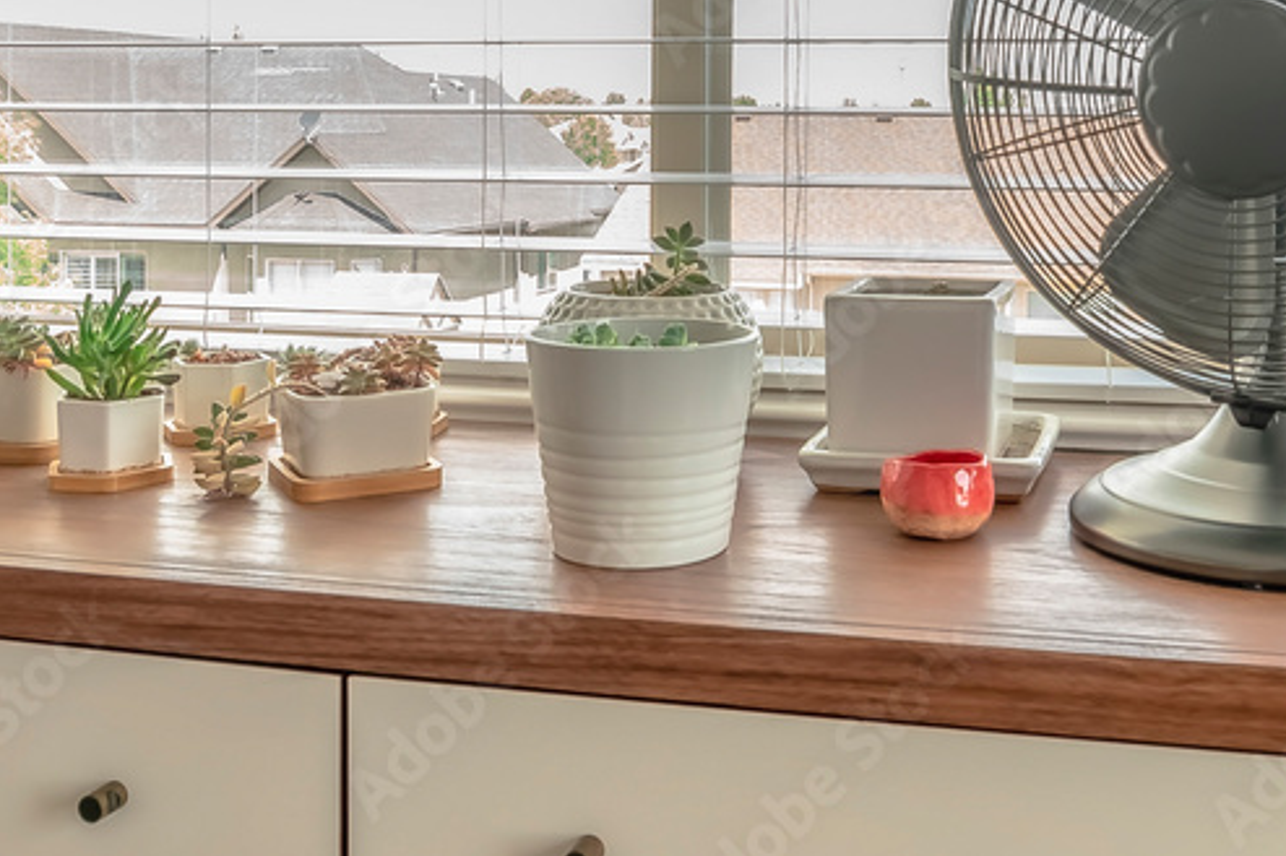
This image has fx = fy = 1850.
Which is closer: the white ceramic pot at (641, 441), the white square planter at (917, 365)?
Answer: The white ceramic pot.
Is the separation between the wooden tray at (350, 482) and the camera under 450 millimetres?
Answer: No.
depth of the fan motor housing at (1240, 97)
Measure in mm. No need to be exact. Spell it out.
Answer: Nine hundred millimetres.
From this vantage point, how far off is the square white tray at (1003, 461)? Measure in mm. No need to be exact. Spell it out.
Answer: One thousand eighty-four millimetres.
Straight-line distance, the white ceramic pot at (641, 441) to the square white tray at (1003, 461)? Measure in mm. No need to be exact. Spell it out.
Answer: Two hundred sixty-eight millimetres.
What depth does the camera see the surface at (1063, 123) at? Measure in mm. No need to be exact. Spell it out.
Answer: One thousand millimetres.
